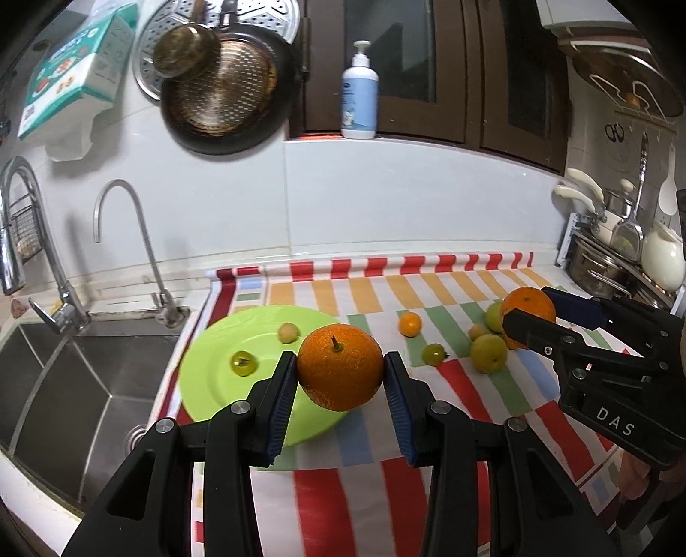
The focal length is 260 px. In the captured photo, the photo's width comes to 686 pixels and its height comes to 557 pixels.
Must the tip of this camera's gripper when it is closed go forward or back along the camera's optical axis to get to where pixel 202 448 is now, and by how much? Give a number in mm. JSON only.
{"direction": "back", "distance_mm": 70}

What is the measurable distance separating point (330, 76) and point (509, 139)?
0.435 m

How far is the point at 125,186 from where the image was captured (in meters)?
0.244

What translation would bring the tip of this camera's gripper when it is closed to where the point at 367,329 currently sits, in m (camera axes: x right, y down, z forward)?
(0.039, 0.019, 0.241)

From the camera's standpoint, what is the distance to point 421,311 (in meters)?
0.406

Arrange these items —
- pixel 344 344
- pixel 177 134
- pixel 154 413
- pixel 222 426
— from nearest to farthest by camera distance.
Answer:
pixel 222 426 → pixel 344 344 → pixel 154 413 → pixel 177 134

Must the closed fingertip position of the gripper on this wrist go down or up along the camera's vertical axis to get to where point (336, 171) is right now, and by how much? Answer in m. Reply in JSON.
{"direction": "up", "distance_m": 0.234}

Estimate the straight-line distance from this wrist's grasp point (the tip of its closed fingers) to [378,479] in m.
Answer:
0.152

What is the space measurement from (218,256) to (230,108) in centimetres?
26.6

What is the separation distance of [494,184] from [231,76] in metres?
0.519

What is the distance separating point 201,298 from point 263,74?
0.389m

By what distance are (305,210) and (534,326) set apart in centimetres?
39.3

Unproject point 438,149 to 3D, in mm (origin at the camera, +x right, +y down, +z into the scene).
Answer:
(177, -256, 403)

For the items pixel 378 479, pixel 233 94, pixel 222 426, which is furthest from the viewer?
pixel 233 94

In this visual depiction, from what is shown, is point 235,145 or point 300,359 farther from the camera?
point 235,145

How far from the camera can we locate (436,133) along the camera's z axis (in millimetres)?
447

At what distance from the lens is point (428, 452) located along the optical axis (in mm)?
62

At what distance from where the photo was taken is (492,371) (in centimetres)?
27.7

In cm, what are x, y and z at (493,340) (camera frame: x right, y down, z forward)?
(18.8, 6.1, 28.1)

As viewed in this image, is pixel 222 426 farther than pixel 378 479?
No

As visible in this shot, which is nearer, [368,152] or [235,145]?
[235,145]

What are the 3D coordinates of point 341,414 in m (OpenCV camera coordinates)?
(0.001, 0.118, 0.233)

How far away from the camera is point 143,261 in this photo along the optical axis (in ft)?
1.390

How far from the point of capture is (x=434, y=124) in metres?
0.435

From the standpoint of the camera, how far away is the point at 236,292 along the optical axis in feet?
1.473

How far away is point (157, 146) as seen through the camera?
12.53 inches

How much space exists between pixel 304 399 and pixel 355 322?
0.152 meters
